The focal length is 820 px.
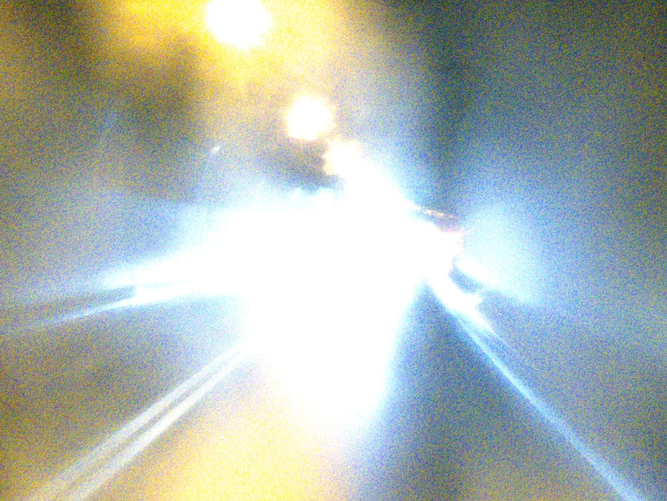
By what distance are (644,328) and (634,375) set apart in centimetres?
119

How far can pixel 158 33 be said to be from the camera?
14819 millimetres

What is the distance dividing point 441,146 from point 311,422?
2617 cm

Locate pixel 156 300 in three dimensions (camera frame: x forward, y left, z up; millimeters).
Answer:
(19757, 4191, -1132)

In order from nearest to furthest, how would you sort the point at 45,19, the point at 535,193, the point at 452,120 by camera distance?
the point at 45,19
the point at 535,193
the point at 452,120

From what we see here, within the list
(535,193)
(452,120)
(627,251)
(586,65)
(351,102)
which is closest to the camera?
(627,251)

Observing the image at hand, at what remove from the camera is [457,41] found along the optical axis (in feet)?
49.2

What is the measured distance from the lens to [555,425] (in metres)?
7.13

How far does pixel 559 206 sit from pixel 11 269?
10440 mm

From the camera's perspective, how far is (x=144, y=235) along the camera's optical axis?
24128 millimetres

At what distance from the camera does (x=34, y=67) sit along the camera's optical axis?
51.4 ft

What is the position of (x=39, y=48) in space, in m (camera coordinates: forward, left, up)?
(15.15, 5.33, 3.49)

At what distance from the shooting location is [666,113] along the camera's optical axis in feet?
29.9

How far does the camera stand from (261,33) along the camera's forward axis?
14885mm

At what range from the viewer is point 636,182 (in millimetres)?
10132

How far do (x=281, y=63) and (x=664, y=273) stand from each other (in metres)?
10.2

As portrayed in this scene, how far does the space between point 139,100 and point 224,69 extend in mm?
4192

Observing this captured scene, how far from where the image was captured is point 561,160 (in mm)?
14897

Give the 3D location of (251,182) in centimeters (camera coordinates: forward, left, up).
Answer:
(3831, 380, 303)

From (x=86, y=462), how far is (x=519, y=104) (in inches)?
539

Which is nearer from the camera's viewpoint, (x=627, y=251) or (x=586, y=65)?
(x=627, y=251)

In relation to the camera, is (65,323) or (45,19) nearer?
(45,19)

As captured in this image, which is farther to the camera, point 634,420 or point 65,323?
point 65,323
